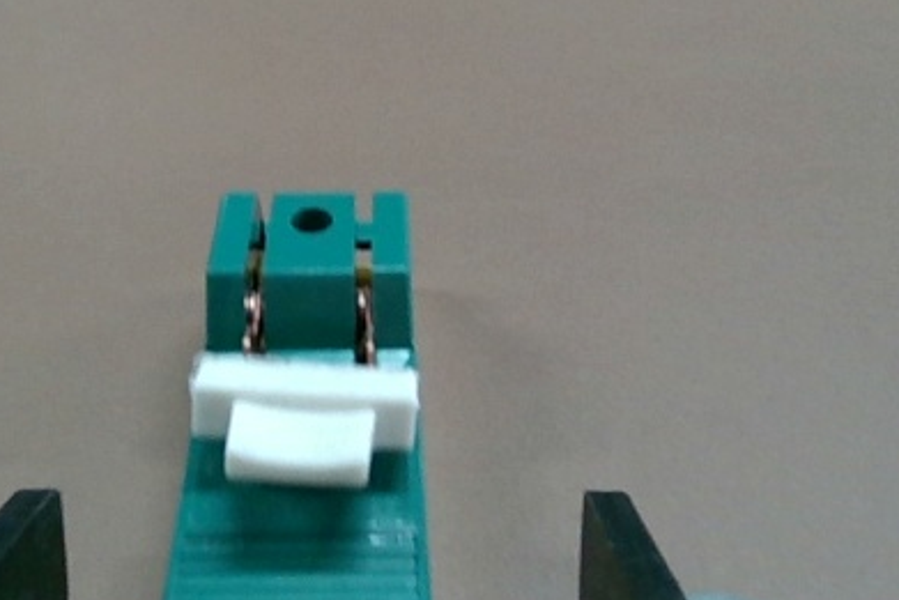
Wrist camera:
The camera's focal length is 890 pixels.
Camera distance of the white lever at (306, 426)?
~15 cm.
